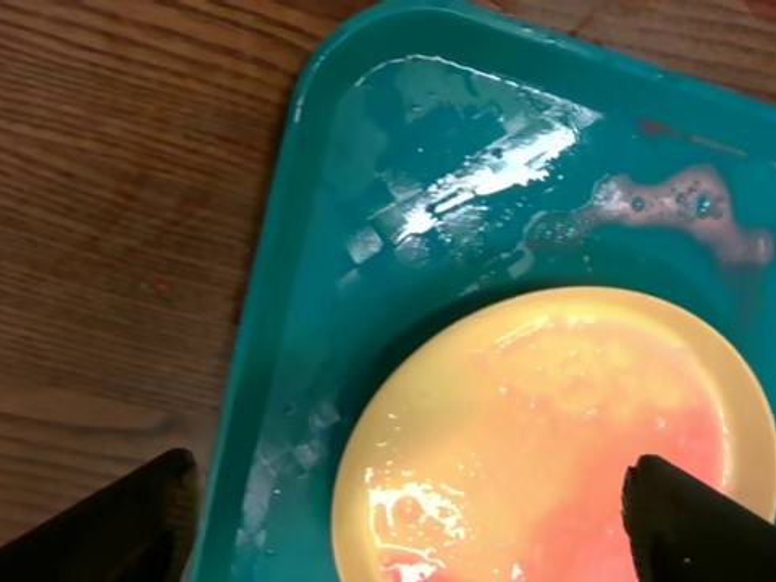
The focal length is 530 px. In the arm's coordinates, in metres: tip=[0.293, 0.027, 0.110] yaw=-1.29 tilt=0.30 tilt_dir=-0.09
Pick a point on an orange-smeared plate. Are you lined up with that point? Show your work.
Orange-smeared plate: pixel (558, 437)
Spot straight below the gripper: (378, 326)
Error right in the picture ≈ 0.075 m
Error up in the picture ≈ -0.048 m
Picture right, in the arm's axes = (cos(yaw), sin(yaw)) = (cos(-1.29), sin(-1.29)) = (0.277, -0.961)
Picture up, in the arm's axes = (-sin(yaw), cos(yaw)) = (0.961, 0.277)
Move = error right · picture right + error up · picture up = 0.075 · (0.277, -0.961) + (-0.048) · (0.961, 0.277) = (-0.025, -0.085) m
New position = tip + move = (0.293, 0.027) + (-0.025, -0.085) = (0.268, -0.058) m
Distance to move = √((-0.025)² + (-0.085)²) = 0.089 m
Lined up (within 0.02 m)? 0.089 ≥ 0.02, so no
